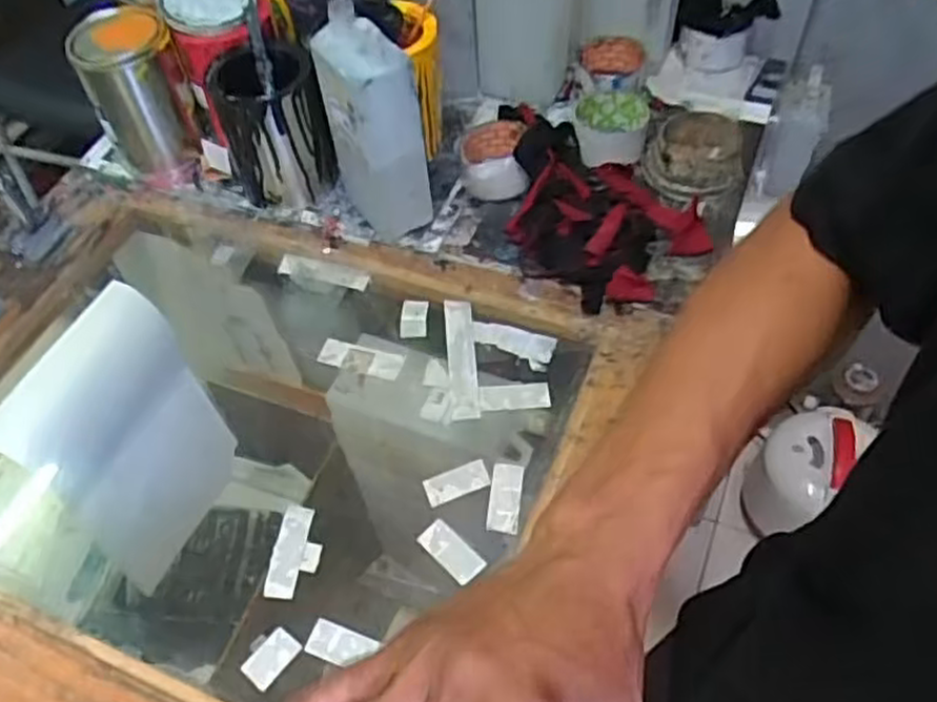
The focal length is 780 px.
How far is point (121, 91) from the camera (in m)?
0.847
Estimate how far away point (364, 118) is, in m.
0.737
